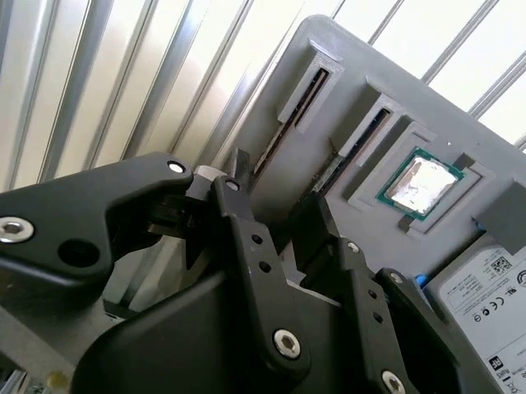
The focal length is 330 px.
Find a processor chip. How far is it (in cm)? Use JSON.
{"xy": [424, 180], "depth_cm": 18.4}
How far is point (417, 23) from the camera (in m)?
0.161
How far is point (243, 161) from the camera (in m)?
0.147
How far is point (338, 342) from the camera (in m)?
0.079
